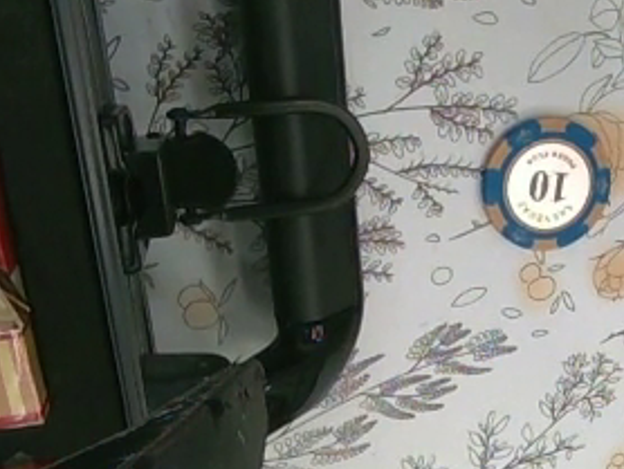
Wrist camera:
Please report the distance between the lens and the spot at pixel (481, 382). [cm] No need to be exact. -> About 27 cm.
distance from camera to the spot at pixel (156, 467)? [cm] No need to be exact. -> About 10 cm.
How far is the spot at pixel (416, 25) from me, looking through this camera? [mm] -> About 240 mm.
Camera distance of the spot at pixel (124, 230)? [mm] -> About 194 mm.
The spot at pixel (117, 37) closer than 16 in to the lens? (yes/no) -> Yes.
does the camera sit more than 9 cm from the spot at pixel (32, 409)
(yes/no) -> Yes.
